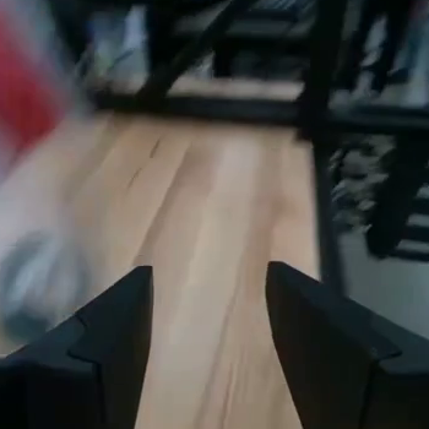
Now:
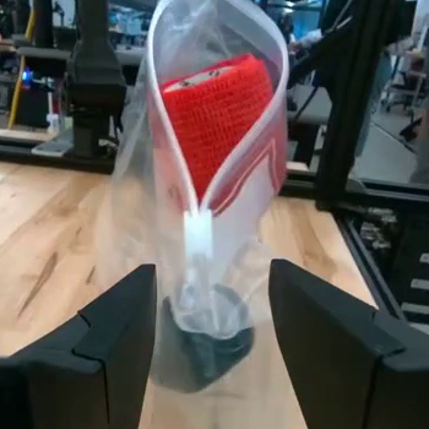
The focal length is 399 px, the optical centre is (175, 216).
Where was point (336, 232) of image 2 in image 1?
[307, 169]
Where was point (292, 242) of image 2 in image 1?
[251, 180]
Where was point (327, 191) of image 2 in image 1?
[309, 119]
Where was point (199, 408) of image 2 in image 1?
hidden
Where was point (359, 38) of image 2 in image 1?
out of view
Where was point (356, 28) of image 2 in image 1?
out of view
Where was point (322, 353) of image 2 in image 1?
on the gripper
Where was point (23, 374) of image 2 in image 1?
on the gripper
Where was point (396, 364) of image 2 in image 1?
on the gripper
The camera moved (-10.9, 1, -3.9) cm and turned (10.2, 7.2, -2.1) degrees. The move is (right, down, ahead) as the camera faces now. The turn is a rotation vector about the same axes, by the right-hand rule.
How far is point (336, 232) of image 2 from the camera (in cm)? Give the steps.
Match in image 1: (307, 169)
Lens distortion: small
Corrected for the turn = (307, 169) rotated by (-10.2, -7.2, 2.1) degrees = (253, 245)
Disparity in x = 253 − 336 = -83 px
Pixels from centre = 253 − 175 = 78 px
Depth = (focal length × move right − pixels from centre × move ahead) / disparity = (399 × (-10.9) − 78 × (-3.9)) / (-83) = (-4349.1 − (-304.2)) / (-83) = -4044.9 / (-83) = 48.7 cm
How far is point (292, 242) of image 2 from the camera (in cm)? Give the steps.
Match in image 1: (251, 180)
Lens distortion: small
Corrected for the turn = (251, 180) rotated by (-10.2, -7.2, 2.1) degrees = (200, 253)
Disparity in x = 200 − 292 = -92 px
Pixels from centre = 200 − 175 = 25 px
Depth = (focal length × move right − pixels from centre × move ahead) / disparity = (399 × (-10.9) − 25 × (-3.9)) / (-92) = (-4349.1 − (-97.5)) / (-92) = -4251.6 / (-92) = 46.2 cm
